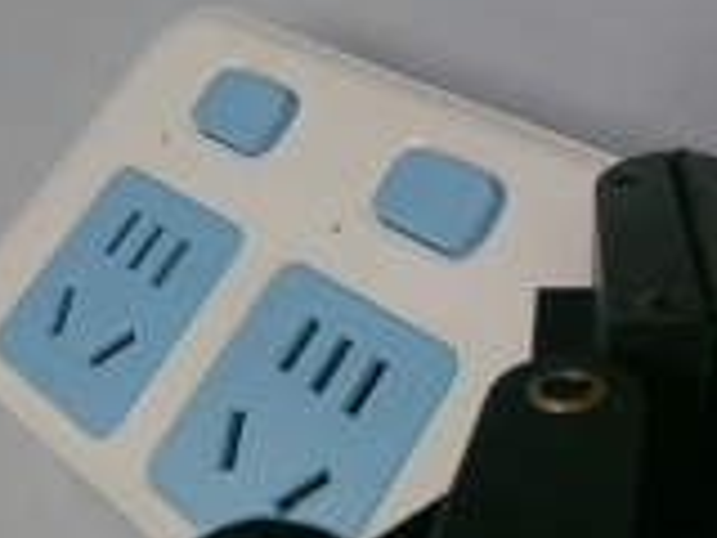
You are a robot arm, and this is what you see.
point (x=378, y=360) further from lens than point (x=333, y=60)
(yes/no)
Answer: No.
In terms of distance to the camera, which is greater: point (x=262, y=56) or point (x=463, y=298)?
Answer: point (x=262, y=56)
From where this photo was taken, how far away is point (x=51, y=239) in inches? Just the number.
Answer: 6.7
Tell me the distance from the viewpoint to point (x=338, y=468). Answer in inches. Just the number.
Answer: 4.8
From the camera, how far is point (x=73, y=513) in inches? Just the number.
Answer: 7.3
